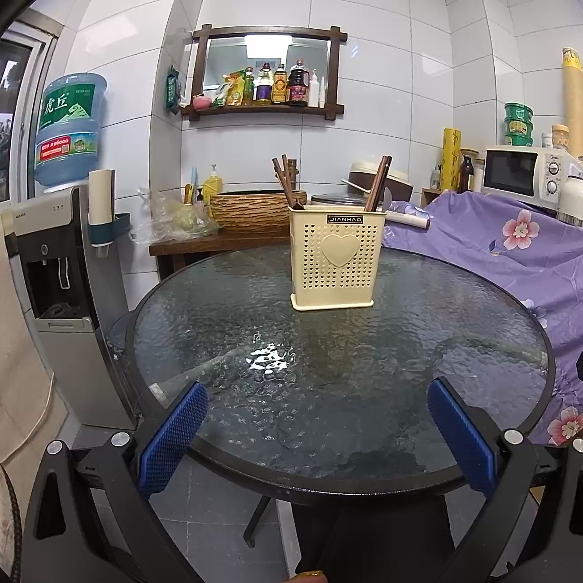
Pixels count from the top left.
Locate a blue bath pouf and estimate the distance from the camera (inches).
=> can't see any blue bath pouf
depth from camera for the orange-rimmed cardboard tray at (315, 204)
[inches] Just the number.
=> not visible
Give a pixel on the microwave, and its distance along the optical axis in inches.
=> (525, 172), 30.6 inches
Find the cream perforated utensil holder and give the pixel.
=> (334, 260)
